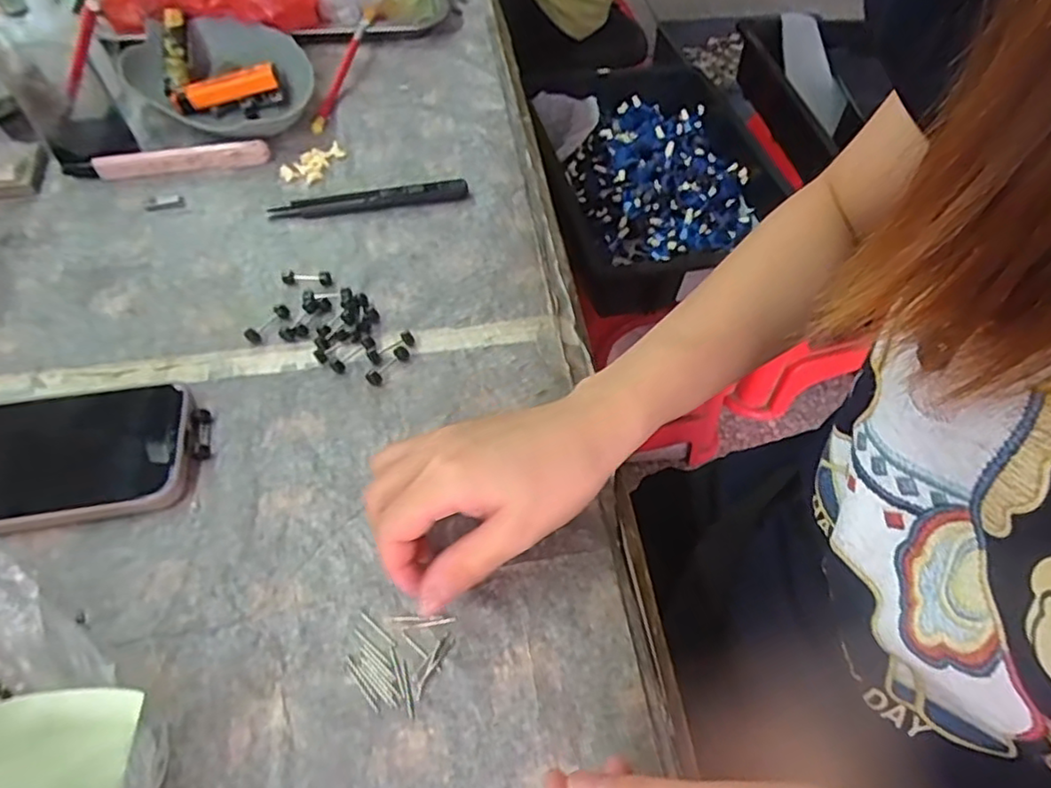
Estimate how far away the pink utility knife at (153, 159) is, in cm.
47.5
